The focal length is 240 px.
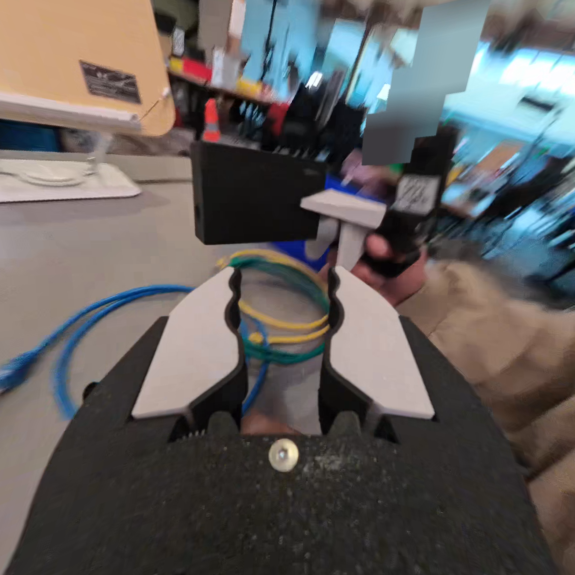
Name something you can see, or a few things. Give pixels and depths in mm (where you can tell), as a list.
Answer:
- yellow cord [280, 323]
- blue cord [107, 310]
- tan sleeve [485, 336]: 280 mm
- green cord [280, 354]

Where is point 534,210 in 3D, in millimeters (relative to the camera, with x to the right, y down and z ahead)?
(3695, -1155, 3615)

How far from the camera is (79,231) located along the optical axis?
338 mm

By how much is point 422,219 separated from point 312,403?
0.190 metres

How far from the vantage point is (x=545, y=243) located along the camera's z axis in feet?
11.974

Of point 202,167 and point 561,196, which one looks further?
point 561,196

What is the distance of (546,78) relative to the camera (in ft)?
12.749

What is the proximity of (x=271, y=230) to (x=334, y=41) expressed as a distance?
703.0 centimetres

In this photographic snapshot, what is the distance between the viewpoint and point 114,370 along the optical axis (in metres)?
0.071

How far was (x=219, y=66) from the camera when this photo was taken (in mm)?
2204

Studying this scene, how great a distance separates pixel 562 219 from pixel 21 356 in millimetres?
5355

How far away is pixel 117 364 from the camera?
0.237 feet

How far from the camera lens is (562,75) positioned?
148.83 inches

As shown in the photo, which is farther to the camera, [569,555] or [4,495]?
[569,555]

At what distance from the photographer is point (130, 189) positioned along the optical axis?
1.530 ft

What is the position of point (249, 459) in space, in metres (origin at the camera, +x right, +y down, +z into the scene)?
(-0.008, 0.034, 0.048)

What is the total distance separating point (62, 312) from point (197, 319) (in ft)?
0.784

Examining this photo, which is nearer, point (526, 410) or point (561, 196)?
point (526, 410)
